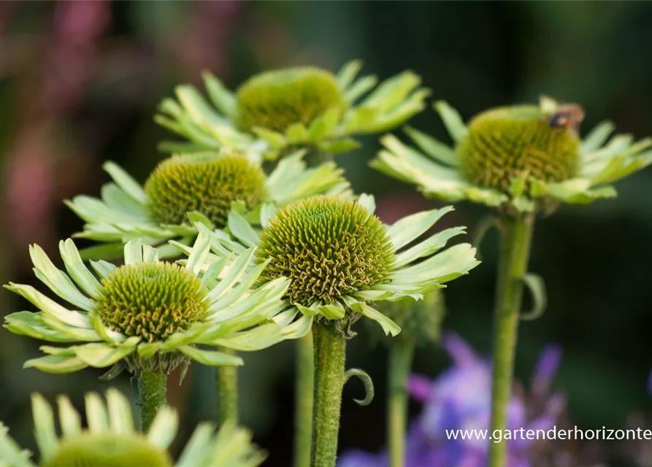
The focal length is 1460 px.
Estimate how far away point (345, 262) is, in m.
0.404
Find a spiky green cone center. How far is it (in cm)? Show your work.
Pixel: (326, 249)
Edges: (258, 247), (393, 250)
Apparent span = √((393 − 258)² + (250 − 247)²) = 135 px
Physical span ≈ 3.8 cm
Depth = focal length × physical span ÷ apparent span = 1460 × 3.8 ÷ 135 = 41.1 cm
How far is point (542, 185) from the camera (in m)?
0.471
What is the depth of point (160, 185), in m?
0.474
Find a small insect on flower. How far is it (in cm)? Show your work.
Pixel: (566, 116)
Edges: (547, 122), (583, 112)
Apparent span = √((583 − 547)² + (122 − 112)²) = 37 px
Physical span ≈ 1.3 cm
Depth = focal length × physical span ÷ apparent span = 1460 × 1.3 ÷ 37 = 51.3 cm
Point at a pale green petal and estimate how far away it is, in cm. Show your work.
Pixel: (50, 306)
Edges: (8, 284), (90, 327)
Apparent span = √((90 − 8)² + (327 − 284)²) = 93 px
Physical span ≈ 2.4 cm
Depth = focal length × physical span ÷ apparent span = 1460 × 2.4 ÷ 93 = 37.7 cm
